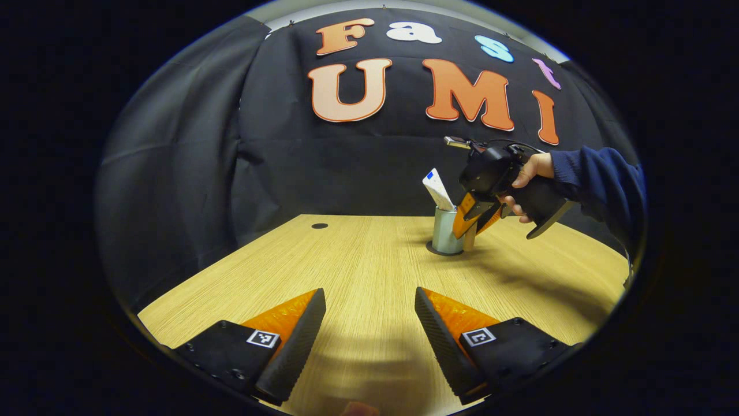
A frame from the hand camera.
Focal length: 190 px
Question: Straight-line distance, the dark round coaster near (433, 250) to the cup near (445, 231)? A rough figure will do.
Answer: It comes to 8 cm.

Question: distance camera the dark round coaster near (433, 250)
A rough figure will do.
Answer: About 46 cm.

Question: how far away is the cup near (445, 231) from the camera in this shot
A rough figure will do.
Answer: Close to 41 cm.

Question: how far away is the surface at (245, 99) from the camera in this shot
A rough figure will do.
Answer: About 47 cm from the camera.

